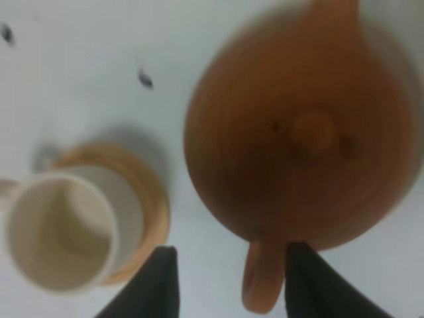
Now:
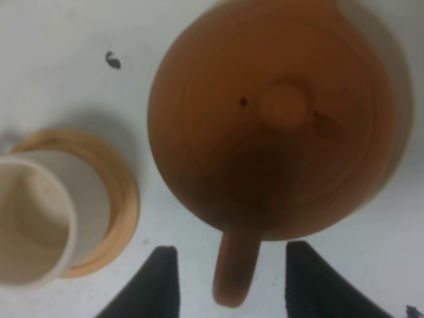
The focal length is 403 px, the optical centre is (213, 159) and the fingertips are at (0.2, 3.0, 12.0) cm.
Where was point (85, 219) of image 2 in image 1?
[125, 230]
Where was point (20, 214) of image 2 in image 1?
[61, 226]
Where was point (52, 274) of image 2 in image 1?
[95, 282]
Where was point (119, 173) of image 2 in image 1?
[151, 187]
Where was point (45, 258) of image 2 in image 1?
[87, 267]
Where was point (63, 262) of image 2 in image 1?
[106, 271]
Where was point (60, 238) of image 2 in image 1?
[100, 248]
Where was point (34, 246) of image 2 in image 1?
[75, 256]
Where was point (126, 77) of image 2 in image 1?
[158, 96]
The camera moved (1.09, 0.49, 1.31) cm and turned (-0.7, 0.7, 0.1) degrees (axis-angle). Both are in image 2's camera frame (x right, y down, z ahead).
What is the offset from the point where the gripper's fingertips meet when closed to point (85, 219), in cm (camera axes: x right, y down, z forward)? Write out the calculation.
Same point in image 1: (125, 230)
Lens distortion: small
With the camera's turn undone = (125, 230) rotated by (0.7, -0.7, -0.1) degrees = (120, 225)
Shift in x = 120 - 85 = 35 px
Pixels from centre = 120 - 213 = -93 px
Depth = (focal length * move right - pixels from centre * move ahead) / shift = (403 * 1.09 - (-93) * 1.31) / 35 = (439.27 - (-121.83)) / 35 = 561.1 / 35 = 16.0 cm
Right of the camera = (x - centre x) * depth / focal length = (85 - 213) * 16.0 / 403 = -5.1 cm
Down from the camera = (y - centre y) * depth / focal length = (219 - 159) * 16.0 / 403 = 2.4 cm
From the fingertips = (right, down, depth) - fingertips = (-5.1, 2.4, 16.0) - (0.2, 3.0, 12.0) = (-5.3, -0.6, 4.0) cm
Between the fingers? no
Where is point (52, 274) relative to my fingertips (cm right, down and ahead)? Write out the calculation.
Same point in image 1: (95, 282)
Lens distortion: small
With the camera's turn undone = (95, 282) rotated by (0.7, -0.7, -0.1) degrees = (90, 277)
Shift in x = 90 - 52 = 38 px
Pixels from centre = 90 - 213 = -123 px
Depth = (focal length * move right - pixels from centre * move ahead) / shift = (403 * 1.09 - (-123) * 1.31) / 38 = (439.27 - (-161.13)) / 38 = 600.4 / 38 = 15.8 cm
Right of the camera = (x - centre x) * depth / focal length = (52 - 213) * 15.8 / 403 = -6.3 cm
Down from the camera = (y - centre y) * depth / focal length = (274 - 159) * 15.8 / 403 = 4.5 cm
From the fingertips = (right, down, depth) - fingertips = (-6.3, 4.5, 15.8) - (0.2, 3.0, 12.0) = (-6.5, 1.5, 3.8) cm
Between the fingers? no
